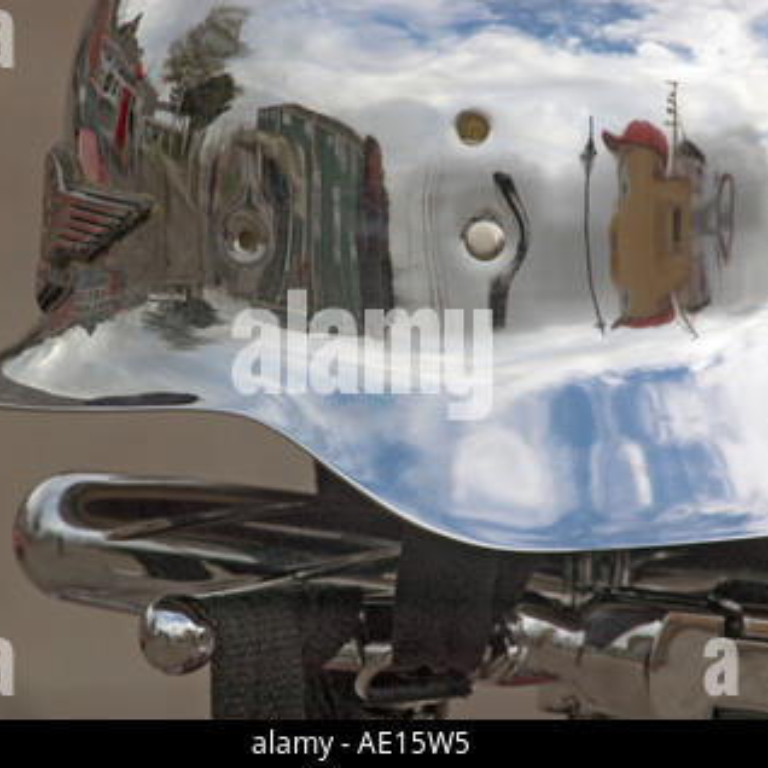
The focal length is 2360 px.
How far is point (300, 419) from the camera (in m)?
0.577
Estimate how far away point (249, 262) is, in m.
0.588
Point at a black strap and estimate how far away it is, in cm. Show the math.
Position in the image: (278, 650)
Endpoints: (213, 708), (356, 590)
Span in the image = √((356 − 213)² + (708 − 590)²) = 185 px
Real span ≈ 4.6 cm
Depth = focal length × real span ÷ span in the image = 2360 × 4.6 ÷ 185 = 58.7 cm
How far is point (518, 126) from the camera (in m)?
0.573
